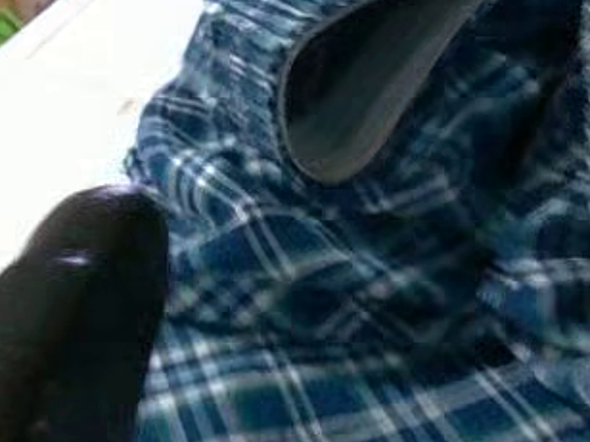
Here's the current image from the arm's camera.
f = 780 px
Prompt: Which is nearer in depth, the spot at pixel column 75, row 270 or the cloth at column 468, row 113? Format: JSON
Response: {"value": "spot at pixel column 75, row 270"}

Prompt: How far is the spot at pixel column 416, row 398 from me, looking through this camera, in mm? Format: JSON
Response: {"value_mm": 152}

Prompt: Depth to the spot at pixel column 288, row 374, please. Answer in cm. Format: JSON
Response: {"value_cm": 15.2}

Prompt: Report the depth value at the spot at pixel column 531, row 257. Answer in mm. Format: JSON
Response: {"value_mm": 155}

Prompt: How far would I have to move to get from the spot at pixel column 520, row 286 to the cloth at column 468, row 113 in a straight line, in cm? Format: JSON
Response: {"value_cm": 4.0}

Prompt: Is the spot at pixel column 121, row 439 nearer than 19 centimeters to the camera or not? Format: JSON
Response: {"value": true}

